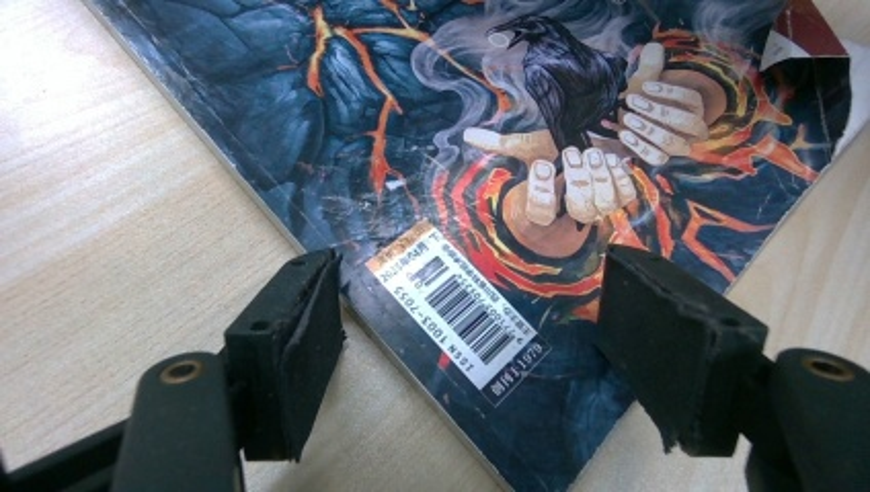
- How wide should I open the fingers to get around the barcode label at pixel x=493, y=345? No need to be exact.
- Measured across, the barcode label at pixel x=493, y=345 comes to 2 centimetres.
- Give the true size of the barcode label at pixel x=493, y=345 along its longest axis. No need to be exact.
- At full length, the barcode label at pixel x=493, y=345 measures close to 4 centimetres.
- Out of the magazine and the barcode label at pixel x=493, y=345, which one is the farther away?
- In this photo, of the magazine and the barcode label at pixel x=493, y=345, the more distant one is the magazine.
